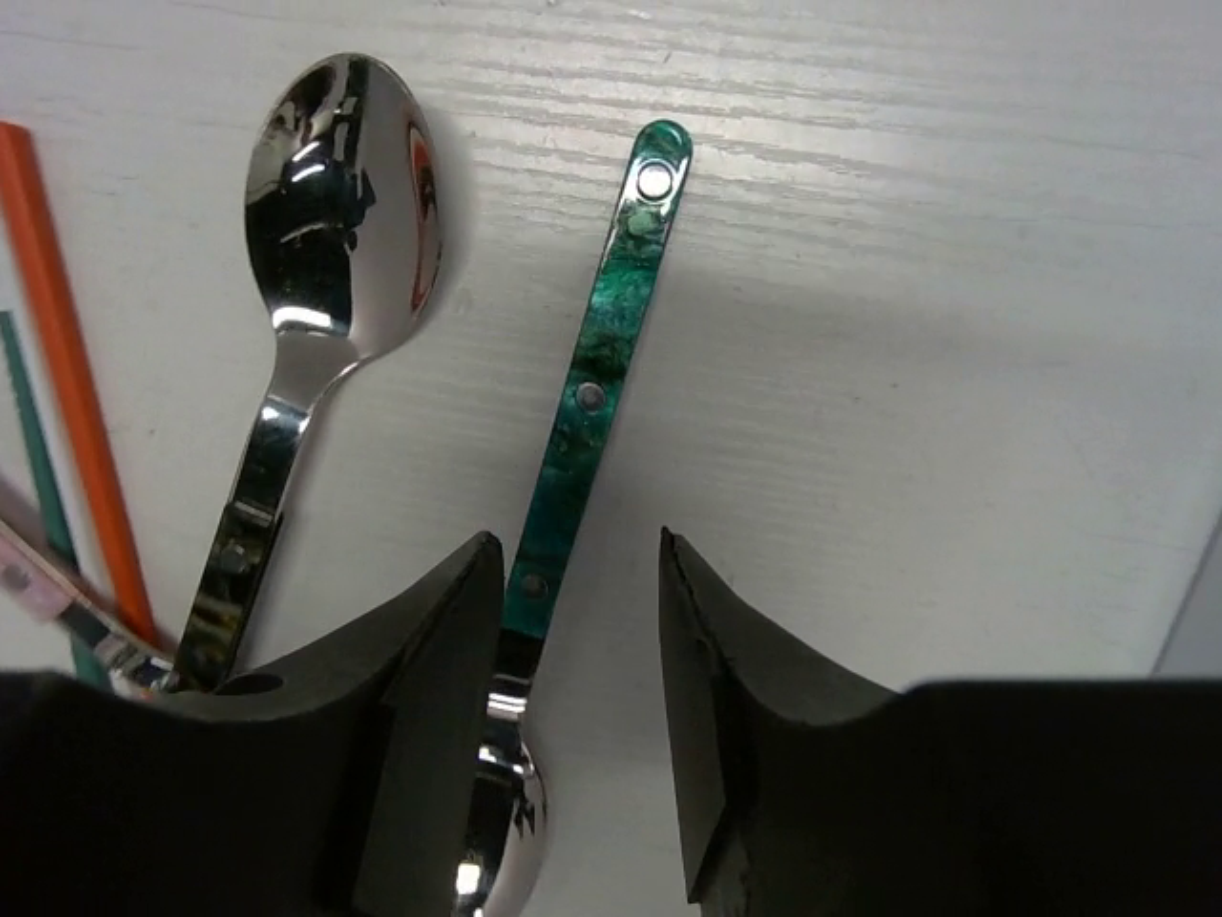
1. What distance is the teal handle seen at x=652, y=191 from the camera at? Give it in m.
Around 0.152 m
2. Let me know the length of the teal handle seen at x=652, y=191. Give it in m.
Around 0.117 m
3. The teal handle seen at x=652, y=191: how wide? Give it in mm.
Around 12 mm
